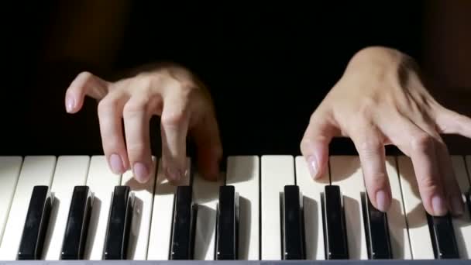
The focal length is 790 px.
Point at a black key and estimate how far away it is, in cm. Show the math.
Pixel: (36, 224)
Opposite edges: (28, 259), (44, 186)
Span in pixels = √((44 − 28)² + (259 − 186)²) = 75 px
True span ≈ 4.7 cm
Depth = focal length × true span ÷ span in pixels = 790 × 4.7 ÷ 75 = 49.5 cm
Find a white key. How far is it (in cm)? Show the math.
Pixel: (272, 201)
Opposite edges: (268, 259), (277, 155)
Span in pixels = √((277 − 268)² + (259 − 155)²) = 104 px
True span ≈ 6.8 cm
Depth = focal length × true span ÷ span in pixels = 790 × 6.8 ÷ 104 = 51.7 cm
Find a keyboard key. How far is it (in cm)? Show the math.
Pixel: (246, 202)
Opposite edges: (242, 156), (251, 259)
Span in pixels = √((251 − 242)² + (259 − 156)²) = 103 px
True span ≈ 6.7 cm
Depth = focal length × true span ÷ span in pixels = 790 × 6.7 ÷ 103 = 51.4 cm
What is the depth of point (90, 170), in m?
0.533
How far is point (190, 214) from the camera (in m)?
0.498
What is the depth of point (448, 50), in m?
0.640
